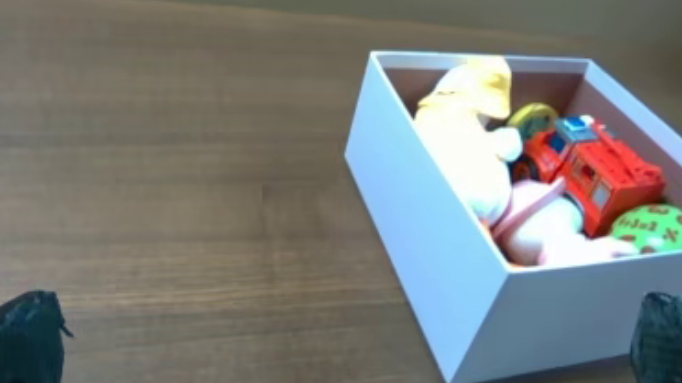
Along the approach direction, how far must the gripper still advance to reach the green ball? A rough figure will do. Answer in a sentence.
Only counting the approach direction, the green ball is forward of the fingertip plane by 8 in.
Sideways move to line up with the green ball, please. A rough figure will do. Answer in a sentence.
Centering the tool tip on the green ball calls for a sideways translation of 7 in right.
How far away is the red toy from the hand's fingertips? A rough figure will do. Answer in a sentence.
Measured at the fingertips, my distance to the red toy is 13 in.
